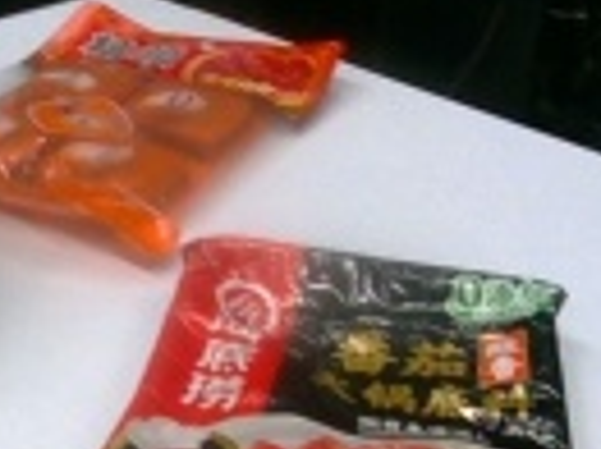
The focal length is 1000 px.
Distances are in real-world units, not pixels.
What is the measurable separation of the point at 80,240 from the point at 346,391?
0.163 metres

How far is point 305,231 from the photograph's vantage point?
0.473m

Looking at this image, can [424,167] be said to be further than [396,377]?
Yes

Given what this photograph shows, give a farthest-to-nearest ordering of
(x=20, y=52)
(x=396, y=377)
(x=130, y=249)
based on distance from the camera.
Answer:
(x=20, y=52) > (x=130, y=249) > (x=396, y=377)

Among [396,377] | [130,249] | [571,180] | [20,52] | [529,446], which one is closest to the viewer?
[529,446]

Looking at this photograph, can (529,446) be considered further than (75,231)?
No

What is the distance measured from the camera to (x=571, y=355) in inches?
15.87

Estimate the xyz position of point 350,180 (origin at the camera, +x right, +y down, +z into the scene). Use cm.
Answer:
(2.5, -2.2, 52.0)

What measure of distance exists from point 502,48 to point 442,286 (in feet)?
4.554

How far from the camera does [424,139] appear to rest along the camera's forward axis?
0.571 m

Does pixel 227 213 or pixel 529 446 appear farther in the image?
pixel 227 213

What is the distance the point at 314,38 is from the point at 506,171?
3.997 feet

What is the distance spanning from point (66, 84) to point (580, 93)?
154.0cm

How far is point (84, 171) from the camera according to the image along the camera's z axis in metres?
0.461

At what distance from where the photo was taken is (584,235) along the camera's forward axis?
0.487m

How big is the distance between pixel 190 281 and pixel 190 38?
30.9 centimetres

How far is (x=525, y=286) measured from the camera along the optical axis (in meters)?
0.388

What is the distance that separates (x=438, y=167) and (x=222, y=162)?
0.381 ft

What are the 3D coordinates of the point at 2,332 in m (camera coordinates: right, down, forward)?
(-0.118, 0.043, 0.386)

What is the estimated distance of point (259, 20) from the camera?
1754 millimetres

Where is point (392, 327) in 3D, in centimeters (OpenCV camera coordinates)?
(3.4, 4.0, 38.2)

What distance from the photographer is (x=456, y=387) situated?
35.2 cm

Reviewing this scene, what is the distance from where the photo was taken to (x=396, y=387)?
35.3cm
